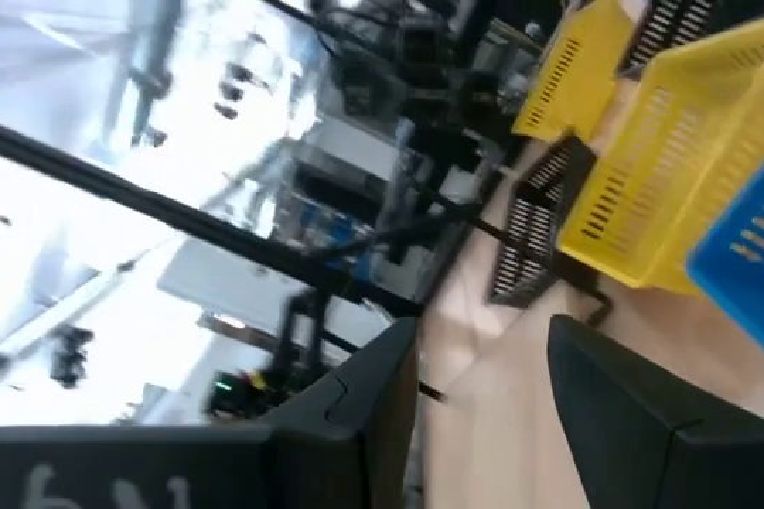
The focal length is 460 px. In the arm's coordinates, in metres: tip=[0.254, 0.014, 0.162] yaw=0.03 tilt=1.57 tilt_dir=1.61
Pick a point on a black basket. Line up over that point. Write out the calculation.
Black basket: pixel (548, 185)
Going straight down, the gripper lands: right of the image
Offset right in the image ≈ 0.003 m
Offset up in the image ≈ 0.377 m
Image right, in the arm's axes = (cos(yaw), sin(yaw)) = (cos(0.03), sin(0.03)) = (1.000, 0.030)
Image up, in the arm's axes = (-sin(yaw), cos(yaw)) = (-0.030, 1.000)
Move = offset right × image right + offset up × image up = 0.003 × (1.000, 0.030) + 0.377 × (-0.030, 1.000) = (-0.008, 0.377) m
Target = tip + move = (0.254, 0.014) + (-0.008, 0.377) = (0.246, 0.391) m
Distance to move = √((-0.008)² + 0.377²) = 0.377 m
Lined up already (within 0.02 m)? 0.377 ≥ 0.02, so no
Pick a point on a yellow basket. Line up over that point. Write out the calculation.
Yellow basket: pixel (730, 86)
Going straight down, the gripper lands: right of the image
Offset right in the image ≈ 0.124 m, ignoring height (the point only appears left of the landing spot because of the viewpoint)
Offset up in the image ≈ 0.208 m
Image right, in the arm's axes = (cos(yaw), sin(yaw)) = (cos(0.03), sin(0.03)) = (1.000, 0.030)
Image up, in the arm's axes = (-sin(yaw), cos(yaw)) = (-0.030, 1.000)
Move = offset right × image right + offset up × image up = 0.124 × (1.000, 0.030) + 0.208 × (-0.030, 1.000) = (0.118, 0.212) m
Target = tip + move = (0.254, 0.014) + (0.118, 0.212) = (0.372, 0.226) m
Distance to move = √(0.118² + 0.212²) = 0.243 m
Lined up already (within 0.02 m)? 0.243 ≥ 0.02, so no
